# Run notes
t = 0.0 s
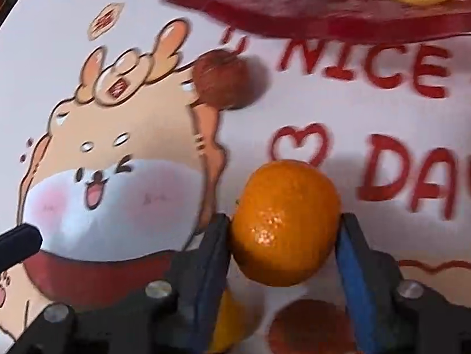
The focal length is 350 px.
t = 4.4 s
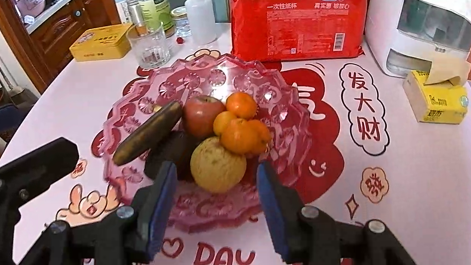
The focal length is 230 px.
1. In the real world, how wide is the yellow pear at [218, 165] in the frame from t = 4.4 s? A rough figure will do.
65mm
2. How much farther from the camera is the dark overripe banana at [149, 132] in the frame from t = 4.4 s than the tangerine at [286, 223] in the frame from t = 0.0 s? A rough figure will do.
162mm
